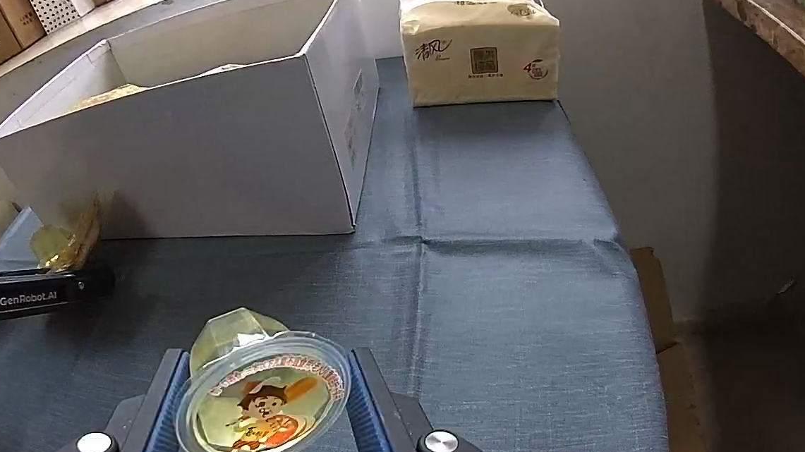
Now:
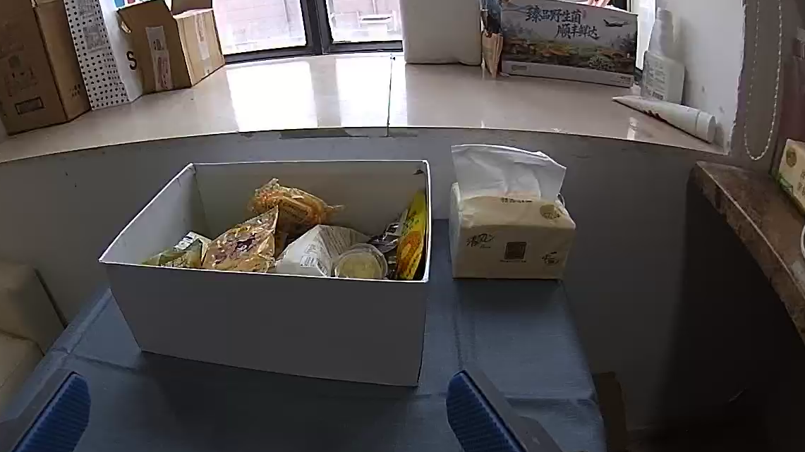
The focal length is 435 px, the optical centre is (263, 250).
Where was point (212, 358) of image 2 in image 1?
[115, 232]
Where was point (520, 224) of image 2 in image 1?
[480, 23]
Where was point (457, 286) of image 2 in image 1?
[418, 116]
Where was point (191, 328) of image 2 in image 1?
[81, 197]
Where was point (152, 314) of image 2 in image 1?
[44, 191]
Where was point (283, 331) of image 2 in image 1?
[163, 175]
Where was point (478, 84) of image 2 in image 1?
out of view
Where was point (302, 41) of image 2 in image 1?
out of view
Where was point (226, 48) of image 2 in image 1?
out of view
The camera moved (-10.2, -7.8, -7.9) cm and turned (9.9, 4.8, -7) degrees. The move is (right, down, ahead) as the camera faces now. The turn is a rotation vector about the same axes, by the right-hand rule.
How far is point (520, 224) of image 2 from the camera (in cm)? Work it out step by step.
In image 1: (480, 23)
Lens distortion: too large to triangulate
Estimated depth ≈ 39.0 cm
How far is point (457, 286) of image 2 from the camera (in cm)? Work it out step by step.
In image 1: (418, 116)
Lens distortion: too large to triangulate
Estimated depth ≈ 44.2 cm
